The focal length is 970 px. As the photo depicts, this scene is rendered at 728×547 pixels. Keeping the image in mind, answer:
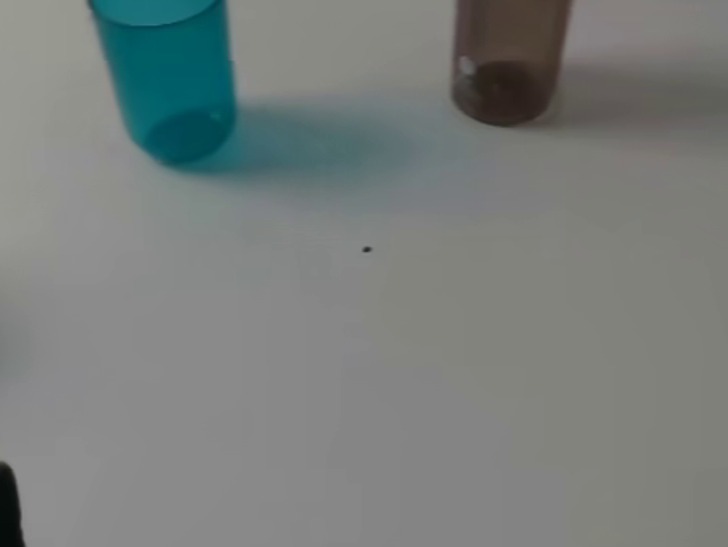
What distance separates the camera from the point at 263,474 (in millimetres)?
421

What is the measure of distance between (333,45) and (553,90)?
148mm

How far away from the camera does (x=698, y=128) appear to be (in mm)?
562

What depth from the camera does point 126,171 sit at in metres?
0.547

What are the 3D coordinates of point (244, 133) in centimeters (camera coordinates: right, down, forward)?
(-7.0, -8.2, 56.8)

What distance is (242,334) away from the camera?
0.469m

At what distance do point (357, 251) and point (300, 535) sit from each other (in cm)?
15.7

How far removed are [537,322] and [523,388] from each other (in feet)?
0.128

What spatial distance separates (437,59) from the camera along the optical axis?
0.610m

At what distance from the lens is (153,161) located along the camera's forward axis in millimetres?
552

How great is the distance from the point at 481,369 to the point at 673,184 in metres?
0.167

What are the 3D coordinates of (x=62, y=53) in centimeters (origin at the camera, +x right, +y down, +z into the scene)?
(-19.2, -14.0, 61.8)

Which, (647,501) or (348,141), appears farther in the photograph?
(348,141)

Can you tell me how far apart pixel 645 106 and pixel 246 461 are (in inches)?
12.65

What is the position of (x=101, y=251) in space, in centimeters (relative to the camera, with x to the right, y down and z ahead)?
(-13.7, -1.2, 50.7)

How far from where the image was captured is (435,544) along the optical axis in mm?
400

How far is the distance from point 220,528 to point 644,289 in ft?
0.769

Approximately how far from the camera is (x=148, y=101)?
0.522m

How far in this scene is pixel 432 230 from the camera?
514 millimetres
